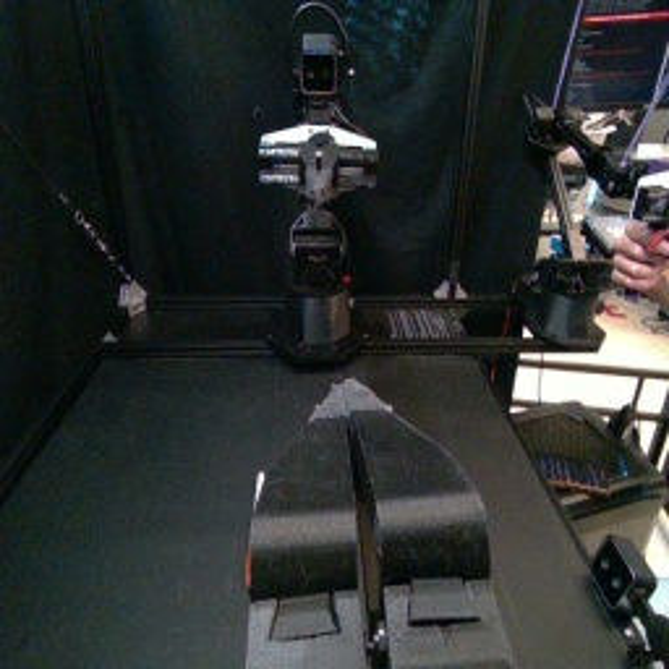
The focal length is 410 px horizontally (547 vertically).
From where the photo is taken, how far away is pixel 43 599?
440mm

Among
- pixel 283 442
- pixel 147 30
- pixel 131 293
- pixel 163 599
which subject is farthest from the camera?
pixel 131 293

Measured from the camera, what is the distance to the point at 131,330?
86.9cm

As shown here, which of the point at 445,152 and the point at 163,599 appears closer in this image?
the point at 163,599

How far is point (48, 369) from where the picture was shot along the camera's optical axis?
0.672m

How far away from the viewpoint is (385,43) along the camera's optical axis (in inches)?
32.58

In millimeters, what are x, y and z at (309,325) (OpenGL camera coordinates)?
(-47, 21, -794)

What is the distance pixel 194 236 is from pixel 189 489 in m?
0.535

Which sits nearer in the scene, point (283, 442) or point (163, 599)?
point (163, 599)

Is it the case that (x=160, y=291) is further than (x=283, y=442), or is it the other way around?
(x=160, y=291)

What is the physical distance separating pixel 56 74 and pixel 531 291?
99.2cm

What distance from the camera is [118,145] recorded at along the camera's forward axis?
0.858 metres

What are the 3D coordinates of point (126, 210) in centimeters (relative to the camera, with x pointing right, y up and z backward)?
(-45.9, 21.5, -89.9)

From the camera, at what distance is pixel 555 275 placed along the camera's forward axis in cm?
84.2

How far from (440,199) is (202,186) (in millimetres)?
535

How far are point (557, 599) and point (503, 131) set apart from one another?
0.708m

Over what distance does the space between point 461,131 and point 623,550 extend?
66.5 cm

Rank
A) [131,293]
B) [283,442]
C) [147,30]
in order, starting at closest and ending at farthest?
1. [283,442]
2. [147,30]
3. [131,293]

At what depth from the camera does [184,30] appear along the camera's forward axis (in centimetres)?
81.1

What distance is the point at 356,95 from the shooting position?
33.78 inches

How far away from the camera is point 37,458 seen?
0.592 meters

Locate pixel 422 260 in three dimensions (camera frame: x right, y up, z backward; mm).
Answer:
(209, 142, -970)

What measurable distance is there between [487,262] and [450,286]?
10.0 centimetres
